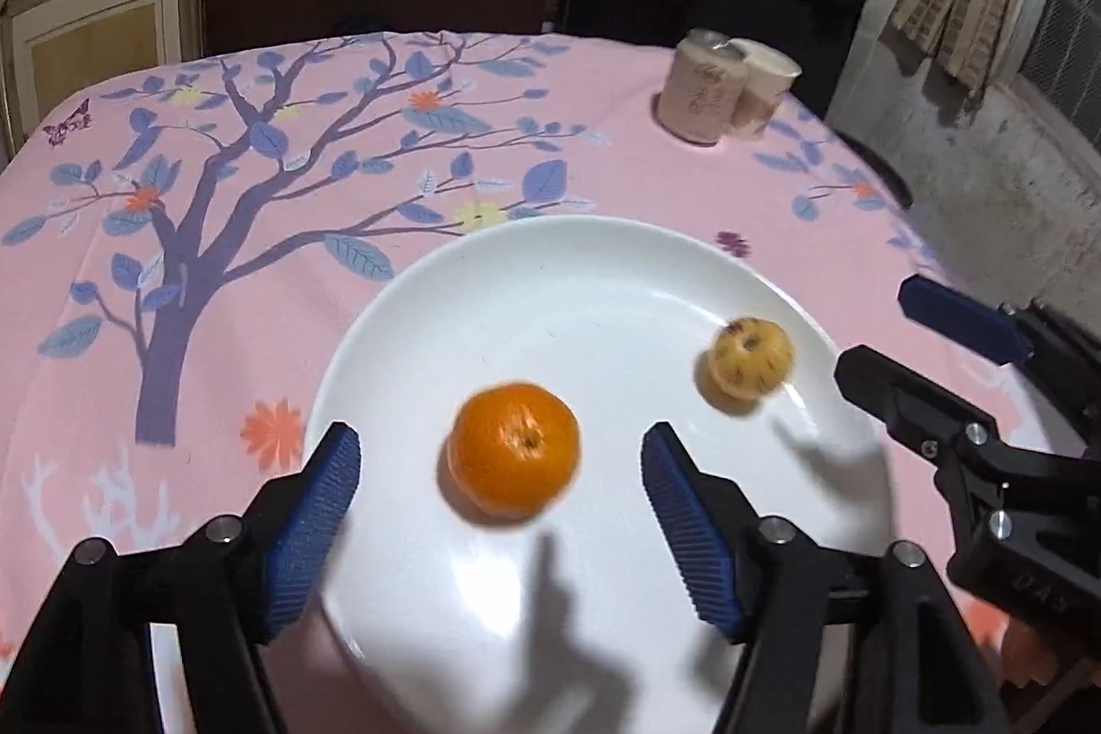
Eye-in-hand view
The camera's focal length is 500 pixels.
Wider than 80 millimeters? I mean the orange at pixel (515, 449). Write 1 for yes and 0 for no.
0

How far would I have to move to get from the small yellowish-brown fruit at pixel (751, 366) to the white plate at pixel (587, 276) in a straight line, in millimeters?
Just about 93 millimeters.

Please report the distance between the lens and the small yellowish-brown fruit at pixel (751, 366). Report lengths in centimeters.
The camera is 19.8 centimeters from the small yellowish-brown fruit at pixel (751, 366).

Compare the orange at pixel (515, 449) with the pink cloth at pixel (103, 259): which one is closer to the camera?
The orange sits closer.

